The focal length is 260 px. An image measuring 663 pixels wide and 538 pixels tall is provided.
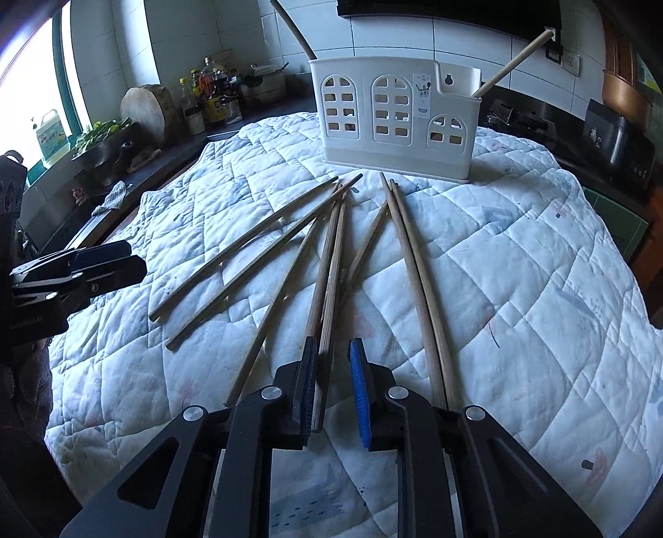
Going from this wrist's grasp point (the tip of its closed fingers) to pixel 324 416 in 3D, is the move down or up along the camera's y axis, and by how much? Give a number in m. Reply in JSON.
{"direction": "down", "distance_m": 0.033}

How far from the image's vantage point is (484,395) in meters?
0.11

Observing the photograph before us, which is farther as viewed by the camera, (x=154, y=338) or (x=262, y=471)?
(x=154, y=338)

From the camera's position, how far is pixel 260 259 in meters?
0.19

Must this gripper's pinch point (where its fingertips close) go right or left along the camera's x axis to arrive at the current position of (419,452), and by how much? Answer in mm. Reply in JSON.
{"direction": "right", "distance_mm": 21}

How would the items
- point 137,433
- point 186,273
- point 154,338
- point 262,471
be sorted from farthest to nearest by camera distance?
point 186,273 > point 154,338 > point 137,433 > point 262,471

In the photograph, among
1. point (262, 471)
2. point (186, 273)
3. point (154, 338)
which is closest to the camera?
point (262, 471)

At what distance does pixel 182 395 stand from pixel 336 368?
0.10m

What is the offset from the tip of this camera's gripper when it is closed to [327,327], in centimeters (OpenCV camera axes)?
(-0.2, -1.0, 1.6)

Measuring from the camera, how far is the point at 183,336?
15.8 cm

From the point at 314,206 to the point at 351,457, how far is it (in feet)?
0.70

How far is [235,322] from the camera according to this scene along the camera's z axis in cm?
16.4

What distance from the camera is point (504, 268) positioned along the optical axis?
169 millimetres

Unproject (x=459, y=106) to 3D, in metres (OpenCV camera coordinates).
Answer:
(0.132, -0.180, 0.191)

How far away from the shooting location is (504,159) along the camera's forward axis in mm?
304

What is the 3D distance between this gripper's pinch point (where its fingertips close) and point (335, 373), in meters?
0.01

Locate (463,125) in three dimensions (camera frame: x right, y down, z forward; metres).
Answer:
(0.142, -0.166, 0.206)

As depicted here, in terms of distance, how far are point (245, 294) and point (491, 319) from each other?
17.2cm

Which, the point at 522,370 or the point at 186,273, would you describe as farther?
the point at 186,273

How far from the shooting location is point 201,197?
300mm

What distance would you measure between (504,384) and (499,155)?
37.8 centimetres

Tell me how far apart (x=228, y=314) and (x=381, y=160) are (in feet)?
0.78

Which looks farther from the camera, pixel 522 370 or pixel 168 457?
pixel 522 370

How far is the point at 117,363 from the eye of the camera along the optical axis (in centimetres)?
14.5

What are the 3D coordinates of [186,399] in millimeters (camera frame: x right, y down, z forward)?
(-89, 74, 128)

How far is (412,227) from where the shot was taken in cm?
20.8

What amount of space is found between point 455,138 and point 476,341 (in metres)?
0.22
